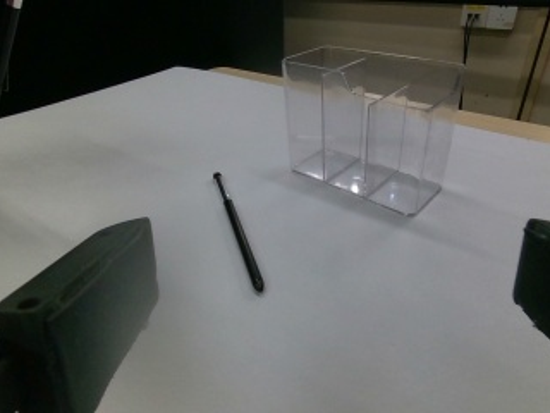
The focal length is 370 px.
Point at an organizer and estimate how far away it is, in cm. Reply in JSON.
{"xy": [372, 100], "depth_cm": 25.7}
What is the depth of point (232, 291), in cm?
23.0
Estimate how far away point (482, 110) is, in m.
1.45
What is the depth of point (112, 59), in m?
0.89
